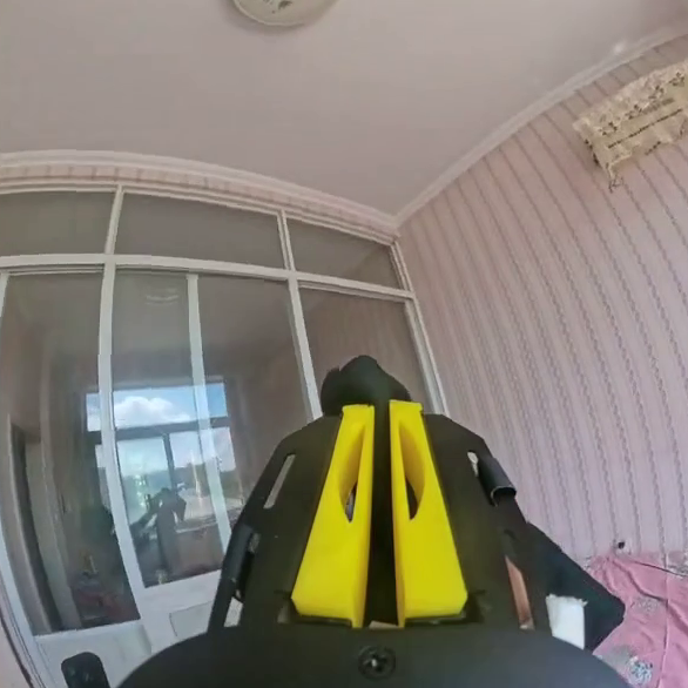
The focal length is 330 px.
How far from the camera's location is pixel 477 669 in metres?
0.03

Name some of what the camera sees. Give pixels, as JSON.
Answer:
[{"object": "pants", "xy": [357, 377]}]

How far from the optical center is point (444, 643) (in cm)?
3.7

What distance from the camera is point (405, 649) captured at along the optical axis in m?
0.04

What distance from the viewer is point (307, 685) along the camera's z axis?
1.29 inches

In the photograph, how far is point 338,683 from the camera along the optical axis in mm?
33

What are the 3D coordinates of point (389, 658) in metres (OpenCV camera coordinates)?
(0.006, 0.049, 0.036)

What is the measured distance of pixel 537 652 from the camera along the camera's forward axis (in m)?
0.03

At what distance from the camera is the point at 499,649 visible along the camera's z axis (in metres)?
0.03

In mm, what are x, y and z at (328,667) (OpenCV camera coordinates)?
(-4, 49, 35)

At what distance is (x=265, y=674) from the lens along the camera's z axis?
0.113 ft
